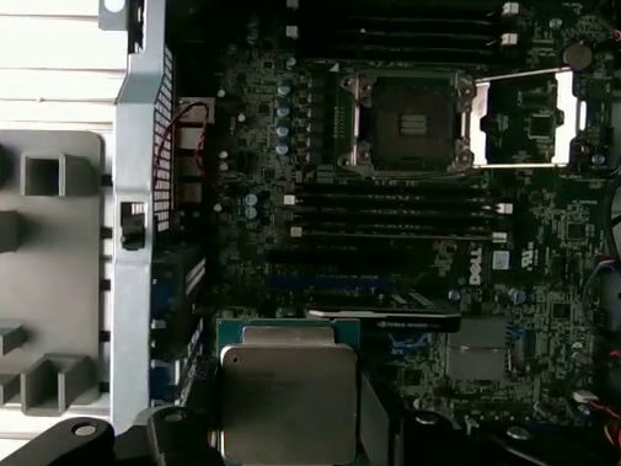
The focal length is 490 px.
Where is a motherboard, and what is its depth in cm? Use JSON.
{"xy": [417, 150], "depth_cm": 34.4}
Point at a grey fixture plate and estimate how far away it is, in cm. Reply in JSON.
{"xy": [39, 288], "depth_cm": 36.5}
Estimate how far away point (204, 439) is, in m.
0.10
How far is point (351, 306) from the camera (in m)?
0.28
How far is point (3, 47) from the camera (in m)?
0.36
